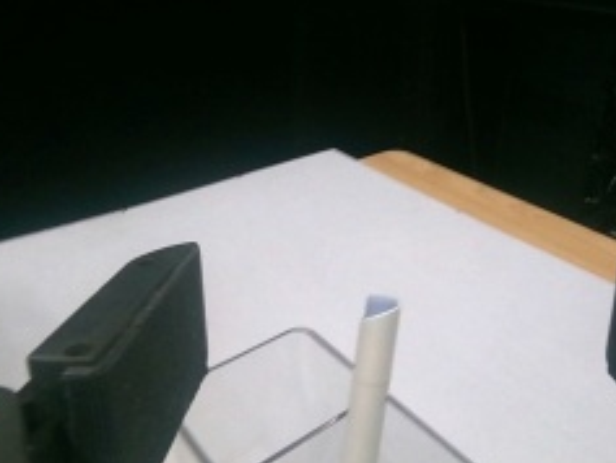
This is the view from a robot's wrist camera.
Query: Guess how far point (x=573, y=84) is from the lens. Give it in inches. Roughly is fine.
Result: That's 65 inches.
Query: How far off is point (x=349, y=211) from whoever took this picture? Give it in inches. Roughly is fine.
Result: It's about 21 inches away.
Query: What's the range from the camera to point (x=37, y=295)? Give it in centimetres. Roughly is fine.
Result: About 43 centimetres.
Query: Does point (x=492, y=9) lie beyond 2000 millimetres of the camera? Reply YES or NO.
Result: NO
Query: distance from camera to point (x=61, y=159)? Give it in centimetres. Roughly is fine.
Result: Its depth is about 76 centimetres.
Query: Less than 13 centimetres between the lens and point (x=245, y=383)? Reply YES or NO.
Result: NO
